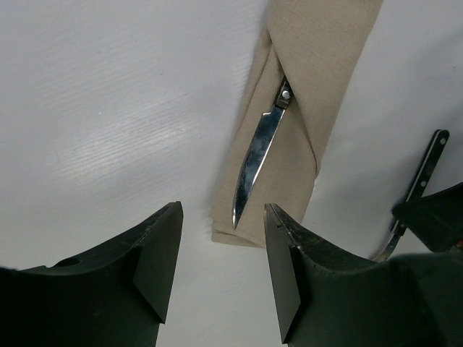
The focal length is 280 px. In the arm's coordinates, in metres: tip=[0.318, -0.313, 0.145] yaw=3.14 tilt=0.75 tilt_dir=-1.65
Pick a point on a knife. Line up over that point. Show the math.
Knife: pixel (268, 126)
Spot straight below the gripper: (218, 175)
Offset right in the image ≈ 0.046 m
Offset up in the image ≈ 0.046 m
Image right, in the arm's axes = (cos(yaw), sin(yaw)) = (cos(3.14), sin(3.14)) = (-1.000, 0.002)
Image up, in the arm's axes = (-sin(yaw), cos(yaw)) = (-0.002, -1.000)
Move = offset right * image right + offset up * image up = 0.046 * (-1.000, 0.002) + 0.046 * (-0.002, -1.000) = (-0.046, -0.046) m
New position = tip + move = (0.318, -0.313) + (-0.046, -0.046) = (0.272, -0.359) m
Length of the move = sqrt((-0.046)^2 + (-0.046)^2) = 0.065 m
Already lined up (within 0.02 m)? 0.065 >= 0.02, so no
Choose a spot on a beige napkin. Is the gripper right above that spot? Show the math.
Beige napkin: pixel (312, 40)
Spot straight below the gripper: (218, 175)
Offset right in the image ≈ 0.082 m
Offset up in the image ≈ 0.118 m
Image right, in the arm's axes = (cos(yaw), sin(yaw)) = (cos(3.14), sin(3.14)) = (-1.000, 0.002)
Image up, in the arm's axes = (-sin(yaw), cos(yaw)) = (-0.002, -1.000)
Move = offset right * image right + offset up * image up = 0.082 * (-1.000, 0.002) + 0.118 * (-0.002, -1.000) = (-0.082, -0.118) m
New position = tip + move = (0.318, -0.313) + (-0.082, -0.118) = (0.236, -0.431) m
Length of the move = sqrt((-0.082)^2 + (-0.118)^2) = 0.144 m
Lined up (within 0.02 m)? 0.144 >= 0.02, so no
